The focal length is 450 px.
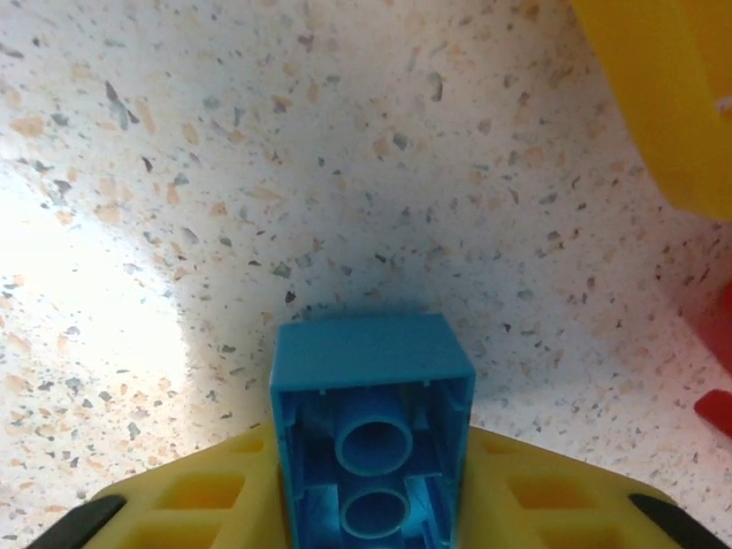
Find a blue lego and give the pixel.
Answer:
(370, 390)

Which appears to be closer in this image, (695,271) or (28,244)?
(28,244)

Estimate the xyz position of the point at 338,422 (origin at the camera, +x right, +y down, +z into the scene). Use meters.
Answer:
(-0.004, 0.024, 0.074)

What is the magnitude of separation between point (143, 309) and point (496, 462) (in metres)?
0.068

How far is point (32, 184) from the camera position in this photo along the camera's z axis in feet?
0.237

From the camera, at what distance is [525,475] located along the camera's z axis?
0.069 meters

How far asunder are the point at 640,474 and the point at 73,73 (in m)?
0.160

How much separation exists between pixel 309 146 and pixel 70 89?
3.7 centimetres

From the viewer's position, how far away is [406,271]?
0.089 meters

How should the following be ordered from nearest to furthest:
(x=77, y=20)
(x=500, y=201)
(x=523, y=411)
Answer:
(x=77, y=20), (x=500, y=201), (x=523, y=411)

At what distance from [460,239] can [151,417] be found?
73 millimetres

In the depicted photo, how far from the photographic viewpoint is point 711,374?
0.114 m

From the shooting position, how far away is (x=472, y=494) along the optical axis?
0.067m

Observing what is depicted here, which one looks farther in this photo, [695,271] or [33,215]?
[695,271]

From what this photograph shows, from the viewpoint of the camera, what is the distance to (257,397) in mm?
94

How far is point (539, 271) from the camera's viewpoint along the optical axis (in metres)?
0.094

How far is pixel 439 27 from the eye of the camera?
0.073 metres

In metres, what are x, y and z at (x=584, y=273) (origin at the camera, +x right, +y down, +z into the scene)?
(0.047, 0.000, 0.096)
